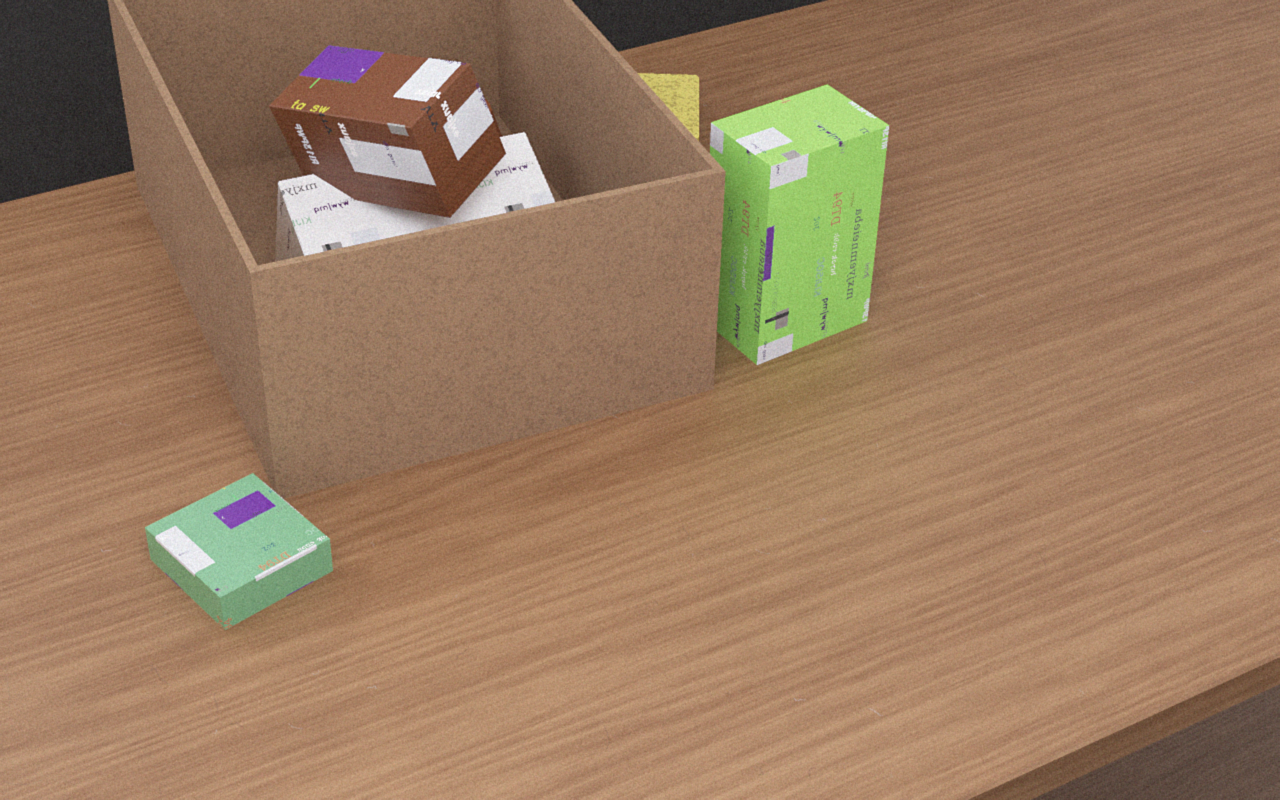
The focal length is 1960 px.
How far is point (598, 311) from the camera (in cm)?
123.5
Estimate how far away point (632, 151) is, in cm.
133.6
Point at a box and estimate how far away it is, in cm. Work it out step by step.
Location: (390, 128)
Endpoints: (273, 115), (503, 146)
Apparent span = √((503 − 273)² + (146 − 115)²) = 232 px
Actual span ≈ 15.0 cm
Depth = focal length × actual span / apparent span = 1960 × 15.0 / 232 = 126.7 cm
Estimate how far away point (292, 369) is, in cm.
116.4
